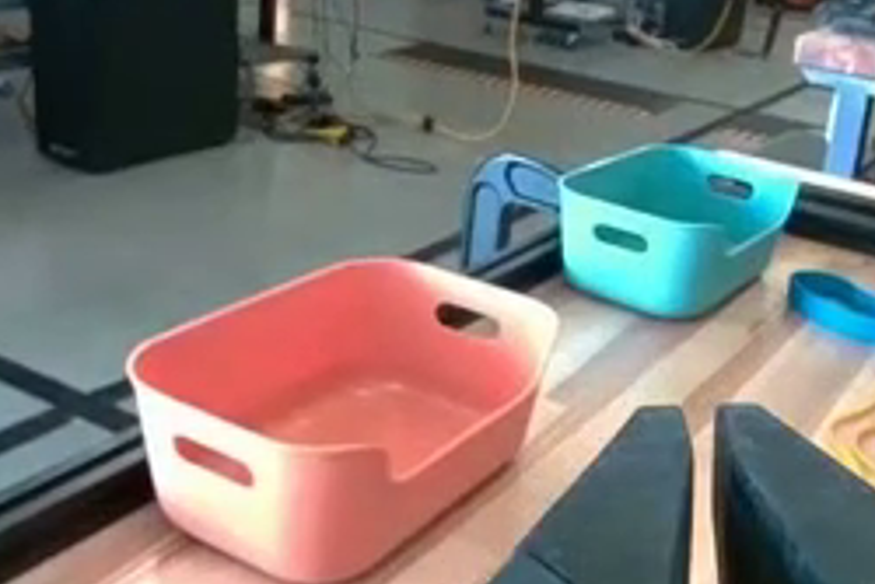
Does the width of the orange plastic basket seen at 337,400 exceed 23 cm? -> nope
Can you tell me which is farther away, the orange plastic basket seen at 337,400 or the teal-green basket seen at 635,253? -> the teal-green basket
